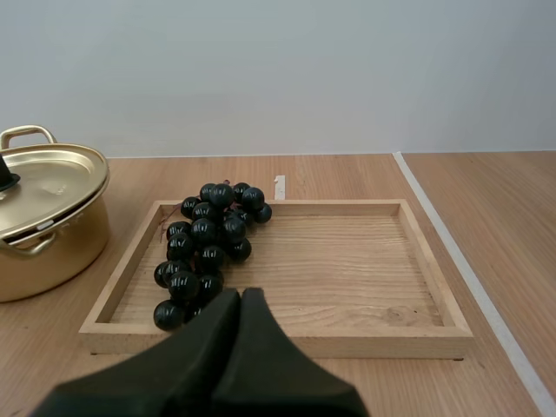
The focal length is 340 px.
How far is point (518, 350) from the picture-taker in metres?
0.232

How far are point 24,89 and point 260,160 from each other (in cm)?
32.0

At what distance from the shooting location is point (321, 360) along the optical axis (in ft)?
0.756

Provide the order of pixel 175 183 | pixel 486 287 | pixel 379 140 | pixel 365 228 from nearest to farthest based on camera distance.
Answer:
pixel 486 287 → pixel 365 228 → pixel 175 183 → pixel 379 140

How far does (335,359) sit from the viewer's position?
0.231 metres

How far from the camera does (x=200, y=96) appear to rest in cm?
43.8

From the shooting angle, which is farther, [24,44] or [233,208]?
[24,44]

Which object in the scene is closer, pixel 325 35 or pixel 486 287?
pixel 486 287

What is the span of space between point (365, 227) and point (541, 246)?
0.166 meters

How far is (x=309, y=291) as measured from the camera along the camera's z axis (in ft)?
0.890

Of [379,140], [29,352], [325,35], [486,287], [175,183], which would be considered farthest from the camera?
[379,140]

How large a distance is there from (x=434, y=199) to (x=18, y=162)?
0.444 m

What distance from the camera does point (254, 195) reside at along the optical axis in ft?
1.002

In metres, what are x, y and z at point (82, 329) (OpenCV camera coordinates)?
(-0.136, 0.081, 0.228)

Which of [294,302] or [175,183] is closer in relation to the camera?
[294,302]

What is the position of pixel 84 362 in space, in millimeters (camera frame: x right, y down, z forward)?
(-139, 106, 234)

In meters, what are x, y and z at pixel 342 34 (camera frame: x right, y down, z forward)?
(0.071, -0.209, 0.393)

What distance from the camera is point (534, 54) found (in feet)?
1.321

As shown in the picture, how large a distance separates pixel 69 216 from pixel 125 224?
105 millimetres

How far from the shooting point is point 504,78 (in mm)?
419

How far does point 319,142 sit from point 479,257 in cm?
25.3

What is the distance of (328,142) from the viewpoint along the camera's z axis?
47.3 centimetres

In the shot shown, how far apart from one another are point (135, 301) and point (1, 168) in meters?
0.158
